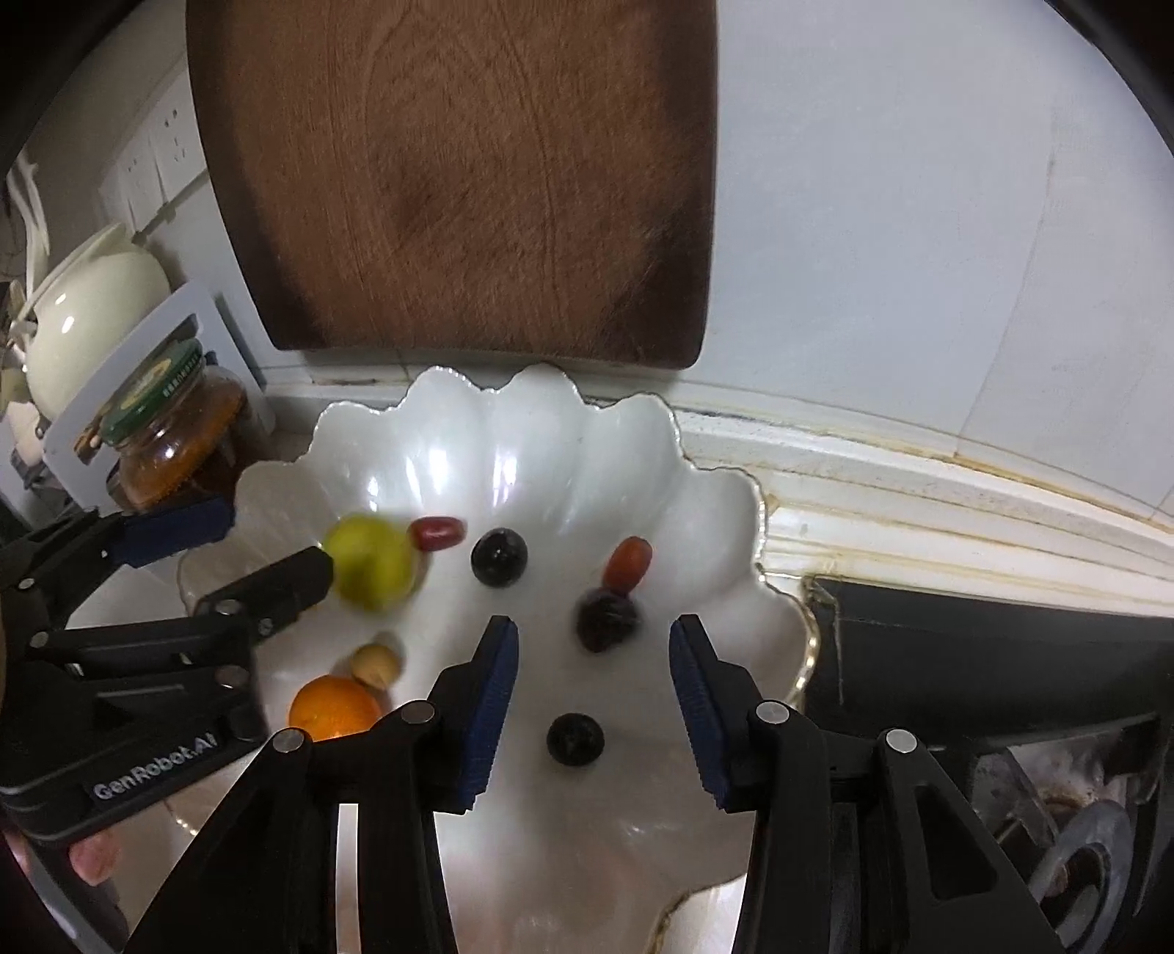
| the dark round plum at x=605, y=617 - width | 1.1 inches |
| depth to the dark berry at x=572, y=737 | 6.3 inches |
